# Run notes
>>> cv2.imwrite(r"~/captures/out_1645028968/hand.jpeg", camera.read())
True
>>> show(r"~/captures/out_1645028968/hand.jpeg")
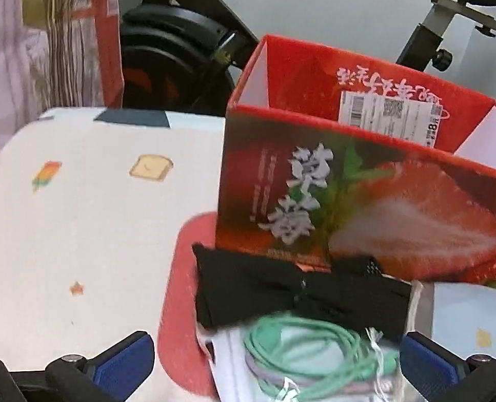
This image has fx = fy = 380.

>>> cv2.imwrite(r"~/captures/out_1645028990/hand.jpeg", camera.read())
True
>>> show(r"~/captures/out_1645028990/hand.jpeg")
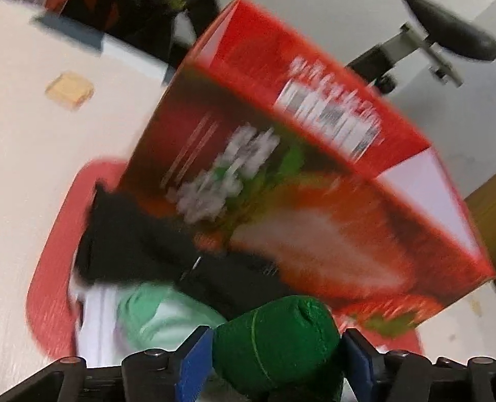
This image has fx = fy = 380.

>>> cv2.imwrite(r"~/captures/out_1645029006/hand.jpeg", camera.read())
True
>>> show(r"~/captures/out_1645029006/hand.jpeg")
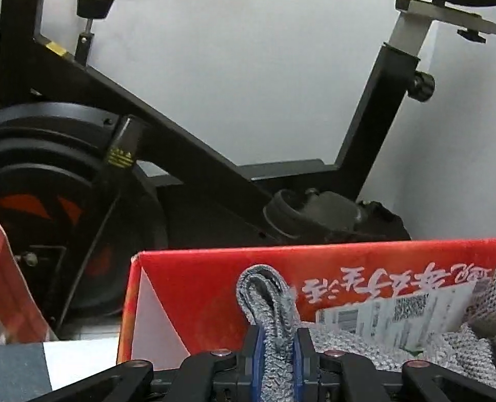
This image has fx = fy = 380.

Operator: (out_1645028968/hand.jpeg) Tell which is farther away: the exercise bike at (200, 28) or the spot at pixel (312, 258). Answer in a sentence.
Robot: That's the exercise bike at (200, 28).
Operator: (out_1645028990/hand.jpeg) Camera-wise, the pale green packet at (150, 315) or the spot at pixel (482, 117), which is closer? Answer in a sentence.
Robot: The pale green packet at (150, 315) is closer to the camera.
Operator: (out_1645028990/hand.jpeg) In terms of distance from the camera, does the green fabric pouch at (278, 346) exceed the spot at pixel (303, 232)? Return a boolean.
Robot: False
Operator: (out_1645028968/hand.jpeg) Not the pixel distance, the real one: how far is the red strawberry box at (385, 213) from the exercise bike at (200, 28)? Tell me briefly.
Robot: Straight line: 668 mm.
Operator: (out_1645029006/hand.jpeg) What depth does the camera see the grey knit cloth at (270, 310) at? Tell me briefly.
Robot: 145 mm from the camera.
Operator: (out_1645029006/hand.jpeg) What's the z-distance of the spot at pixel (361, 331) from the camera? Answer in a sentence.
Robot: It's 243 mm away.
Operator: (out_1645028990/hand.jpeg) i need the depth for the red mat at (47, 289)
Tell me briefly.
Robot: 201 mm or so.
